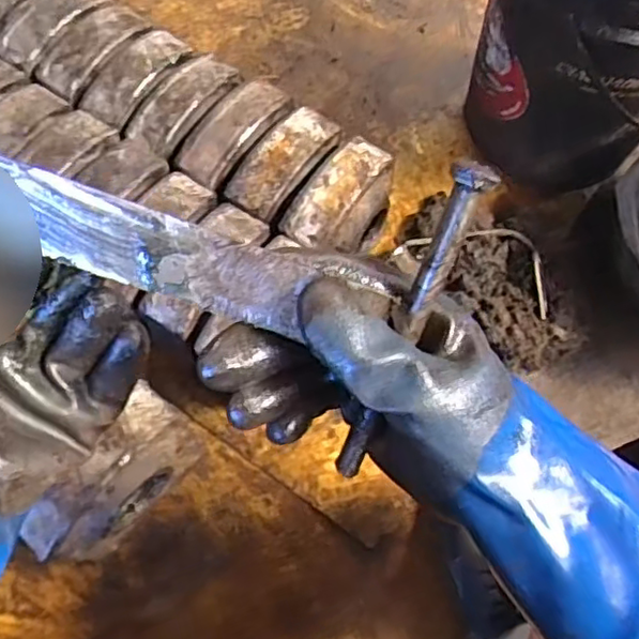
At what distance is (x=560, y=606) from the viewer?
0.922ft

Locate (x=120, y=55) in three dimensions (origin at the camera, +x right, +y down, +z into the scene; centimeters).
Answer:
(-25.9, -34.4, 85.2)

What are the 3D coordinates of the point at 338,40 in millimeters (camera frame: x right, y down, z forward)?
(34, -489, 1136)

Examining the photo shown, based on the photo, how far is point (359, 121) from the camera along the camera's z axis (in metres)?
1.06

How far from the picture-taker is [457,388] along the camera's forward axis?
275 millimetres

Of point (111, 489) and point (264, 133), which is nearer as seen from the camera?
point (111, 489)

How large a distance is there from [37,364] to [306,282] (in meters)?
0.17

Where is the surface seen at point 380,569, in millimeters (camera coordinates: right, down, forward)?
(74, 297, 834)

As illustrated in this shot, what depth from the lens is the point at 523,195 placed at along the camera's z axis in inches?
39.61

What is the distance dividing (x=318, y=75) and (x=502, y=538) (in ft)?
3.18

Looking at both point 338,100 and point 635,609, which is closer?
point 635,609

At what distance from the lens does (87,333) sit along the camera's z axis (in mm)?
344

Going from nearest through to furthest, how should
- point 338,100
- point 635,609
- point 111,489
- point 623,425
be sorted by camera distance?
point 635,609 → point 111,489 → point 623,425 → point 338,100

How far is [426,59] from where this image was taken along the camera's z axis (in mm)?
1127

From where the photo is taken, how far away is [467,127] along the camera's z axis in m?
1.07

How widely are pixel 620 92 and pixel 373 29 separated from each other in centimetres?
50.0

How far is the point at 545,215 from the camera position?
3.217 feet

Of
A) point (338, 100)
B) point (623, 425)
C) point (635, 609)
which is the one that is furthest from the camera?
point (338, 100)

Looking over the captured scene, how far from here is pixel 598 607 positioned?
27.5cm

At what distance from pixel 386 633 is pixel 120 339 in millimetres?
598

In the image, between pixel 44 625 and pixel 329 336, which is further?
pixel 44 625

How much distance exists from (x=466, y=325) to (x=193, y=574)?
0.65 m

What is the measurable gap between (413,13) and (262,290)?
1036 mm
